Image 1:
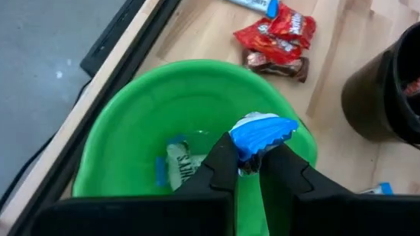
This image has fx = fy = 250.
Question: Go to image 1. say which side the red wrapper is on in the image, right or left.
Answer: right

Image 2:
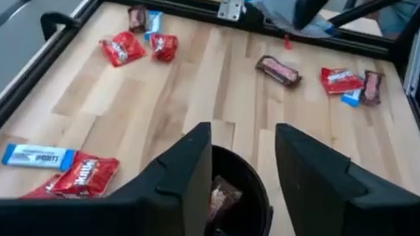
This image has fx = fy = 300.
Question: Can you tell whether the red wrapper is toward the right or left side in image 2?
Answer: left

